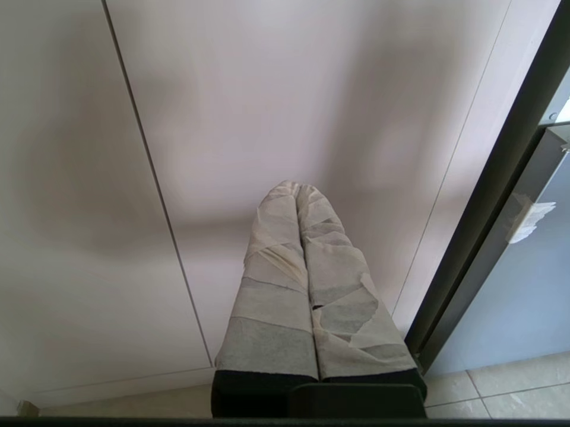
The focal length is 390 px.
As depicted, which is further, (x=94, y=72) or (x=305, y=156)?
(x=305, y=156)

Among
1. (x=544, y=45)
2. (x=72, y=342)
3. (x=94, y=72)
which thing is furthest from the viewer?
(x=72, y=342)

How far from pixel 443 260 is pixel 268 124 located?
0.601m

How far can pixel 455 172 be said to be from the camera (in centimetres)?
68.2

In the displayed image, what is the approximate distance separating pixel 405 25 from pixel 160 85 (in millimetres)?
301

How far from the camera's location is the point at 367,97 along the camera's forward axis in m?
0.537

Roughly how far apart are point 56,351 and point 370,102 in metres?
0.840

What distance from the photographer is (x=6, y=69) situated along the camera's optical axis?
16.21 inches

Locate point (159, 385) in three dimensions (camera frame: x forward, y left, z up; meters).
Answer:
(1.064, 0.353, -0.479)

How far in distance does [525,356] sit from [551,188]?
2.648ft

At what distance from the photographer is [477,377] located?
1.201 metres

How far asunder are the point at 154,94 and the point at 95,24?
0.312 feet

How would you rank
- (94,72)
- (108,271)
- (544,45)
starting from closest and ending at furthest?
1. (94,72)
2. (544,45)
3. (108,271)

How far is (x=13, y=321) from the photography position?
0.736m

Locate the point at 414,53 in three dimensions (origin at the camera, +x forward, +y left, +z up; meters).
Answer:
(0.506, -0.160, 0.201)

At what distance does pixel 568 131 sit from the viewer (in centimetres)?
59.9

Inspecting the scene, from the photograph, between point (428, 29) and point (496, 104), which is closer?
point (428, 29)

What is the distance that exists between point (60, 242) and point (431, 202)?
64.1 cm

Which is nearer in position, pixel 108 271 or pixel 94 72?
pixel 94 72

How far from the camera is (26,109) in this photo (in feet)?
1.464

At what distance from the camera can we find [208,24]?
425 millimetres

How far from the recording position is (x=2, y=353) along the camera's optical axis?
813mm

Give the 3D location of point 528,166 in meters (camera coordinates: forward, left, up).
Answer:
(0.646, -0.383, 0.074)
